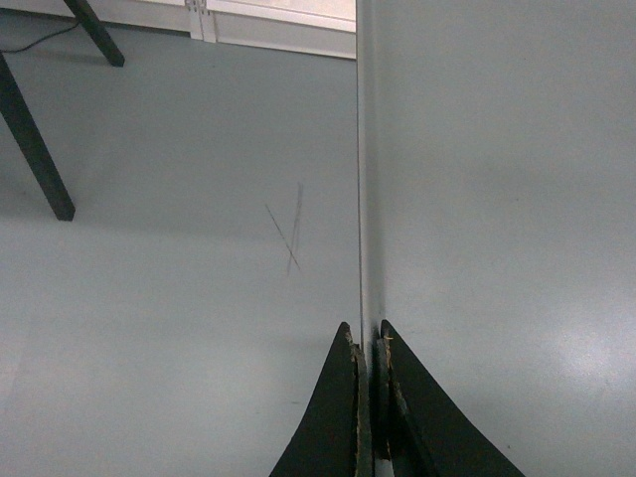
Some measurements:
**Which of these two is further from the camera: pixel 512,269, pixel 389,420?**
pixel 512,269

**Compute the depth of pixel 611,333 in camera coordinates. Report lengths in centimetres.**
11.8

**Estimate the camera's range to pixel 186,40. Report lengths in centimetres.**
134.3

